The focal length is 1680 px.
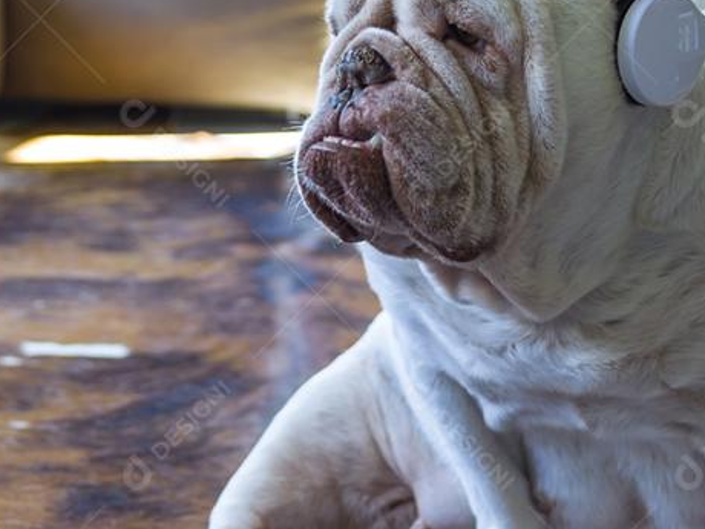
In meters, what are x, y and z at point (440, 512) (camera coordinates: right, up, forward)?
(0.09, -0.24, 1.65)

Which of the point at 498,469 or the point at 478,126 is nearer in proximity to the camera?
the point at 478,126

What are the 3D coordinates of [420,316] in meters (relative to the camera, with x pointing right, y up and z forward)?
(0.06, -0.05, 1.47)

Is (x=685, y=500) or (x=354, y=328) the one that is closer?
(x=685, y=500)

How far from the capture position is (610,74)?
1.30m

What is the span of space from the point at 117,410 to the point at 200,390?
12 cm

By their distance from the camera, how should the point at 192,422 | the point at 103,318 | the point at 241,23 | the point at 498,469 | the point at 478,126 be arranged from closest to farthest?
the point at 478,126 → the point at 498,469 → the point at 192,422 → the point at 103,318 → the point at 241,23

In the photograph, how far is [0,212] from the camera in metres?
3.22

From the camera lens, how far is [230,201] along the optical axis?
3.29 m

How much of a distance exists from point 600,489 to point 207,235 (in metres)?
1.62

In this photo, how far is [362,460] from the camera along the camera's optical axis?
167 cm

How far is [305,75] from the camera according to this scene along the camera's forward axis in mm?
3878

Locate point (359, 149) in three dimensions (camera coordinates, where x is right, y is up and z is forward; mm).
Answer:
(5, 89, 1307)

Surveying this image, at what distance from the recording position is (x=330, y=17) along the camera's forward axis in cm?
142

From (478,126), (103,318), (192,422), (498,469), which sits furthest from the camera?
(103,318)

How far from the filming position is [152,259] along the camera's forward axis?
9.55ft

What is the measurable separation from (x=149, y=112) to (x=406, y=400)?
2620 millimetres

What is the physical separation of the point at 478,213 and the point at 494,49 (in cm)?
13

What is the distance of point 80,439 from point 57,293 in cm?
65

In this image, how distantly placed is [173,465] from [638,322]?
2.66 ft

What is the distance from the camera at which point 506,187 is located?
1.30 meters

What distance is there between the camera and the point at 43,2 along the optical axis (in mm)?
3993
